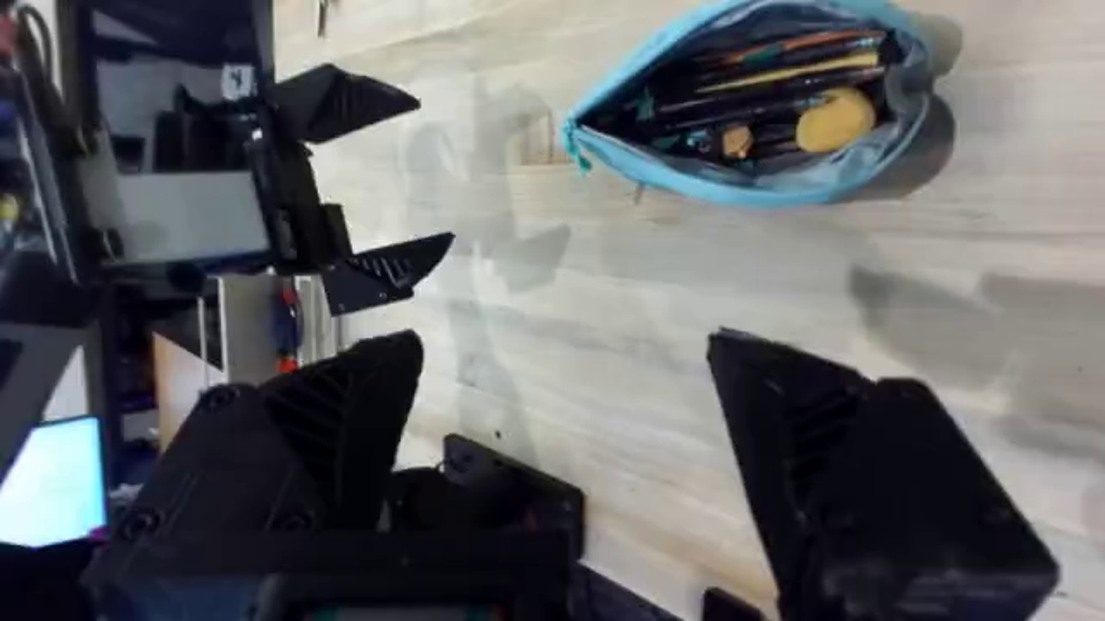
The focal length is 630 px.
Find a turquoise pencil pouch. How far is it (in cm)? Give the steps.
Position in the image: (696, 173)
Edge pixels: (579, 104), (929, 104)
Span in pixels = 929 - 579 = 350 px
True span ~ 19.4 cm
Distance from the camera = focal length * true span / span in pixels = 630 * 19.4 / 350 = 34.9 cm
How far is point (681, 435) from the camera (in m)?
0.49
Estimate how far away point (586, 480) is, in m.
0.56
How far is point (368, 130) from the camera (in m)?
0.76
